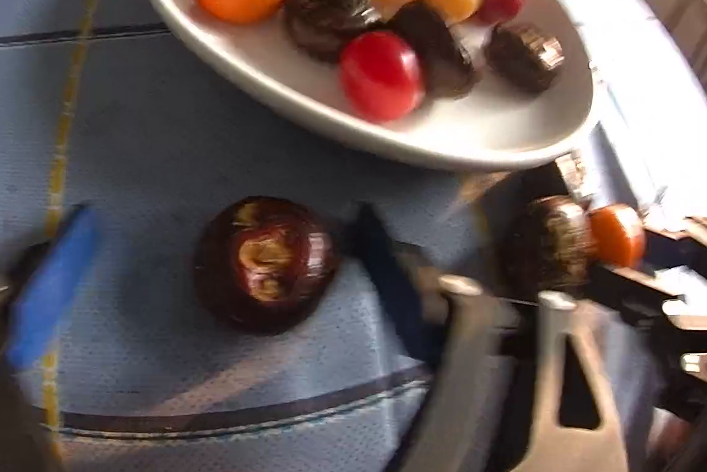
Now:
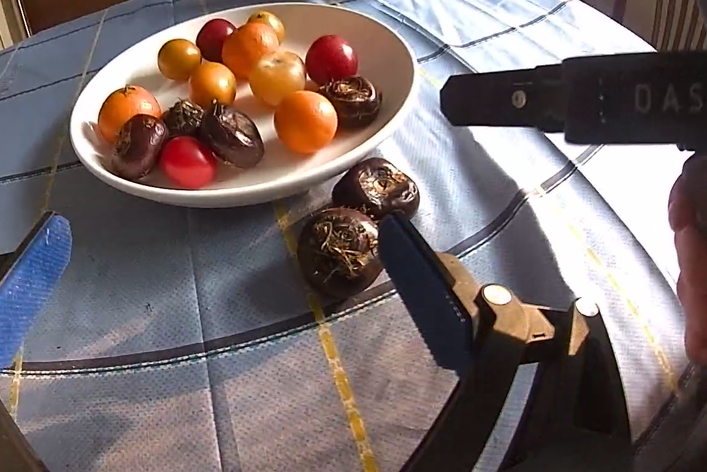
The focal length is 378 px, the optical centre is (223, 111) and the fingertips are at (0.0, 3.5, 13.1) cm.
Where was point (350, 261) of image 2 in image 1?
[575, 276]
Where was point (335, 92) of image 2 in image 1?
[513, 35]
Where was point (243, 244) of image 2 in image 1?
[428, 219]
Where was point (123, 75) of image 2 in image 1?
out of view
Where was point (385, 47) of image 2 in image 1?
out of view
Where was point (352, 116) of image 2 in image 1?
[531, 75]
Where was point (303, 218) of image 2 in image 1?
[489, 193]
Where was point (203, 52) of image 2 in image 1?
out of view
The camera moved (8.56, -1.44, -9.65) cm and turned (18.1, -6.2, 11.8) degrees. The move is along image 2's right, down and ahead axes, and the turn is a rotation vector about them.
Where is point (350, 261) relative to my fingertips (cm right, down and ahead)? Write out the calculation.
Same point in image 1: (575, 276)
Lens distortion: too large to triangulate
Depth ~ 14.4 cm
Right of the camera ~ 5.4 cm
Down from the camera ~ 6.3 cm
From the fingertips = (right, down, depth) - fingertips = (5.4, 6.3, 14.4) - (0.0, 3.5, 13.1) = (5.4, 2.8, 1.3) cm
If I closed now, would that point be between the fingertips? no
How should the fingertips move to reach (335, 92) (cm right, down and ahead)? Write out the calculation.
Same point in image 1: (513, 35)
Lens distortion: too large to triangulate
Depth ~ 22.8 cm
Right of the camera ~ 6.9 cm
Down from the camera ~ -1.1 cm
From the fingertips = (right, down, depth) - fingertips = (6.9, -1.1, 22.8) - (0.0, 3.5, 13.1) = (6.9, -4.6, 9.7) cm
If I closed now, would that point be between the fingertips? no
